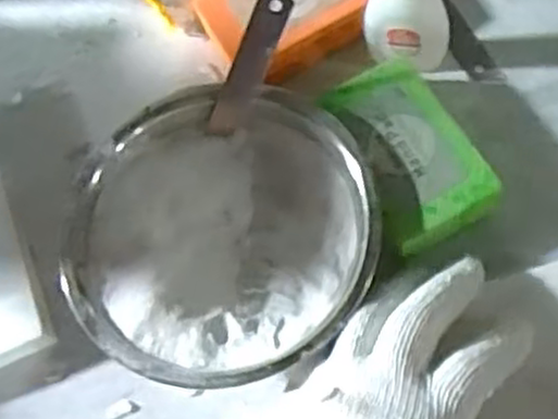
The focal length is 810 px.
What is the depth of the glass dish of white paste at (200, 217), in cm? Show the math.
Edges: (65, 236), (382, 236)
True size ~ 16.0 cm
Size in the image = 382 - 65 = 317 px
Depth = focal length * true size / size in the image = 810 * 16.0 / 317 = 40.9 cm
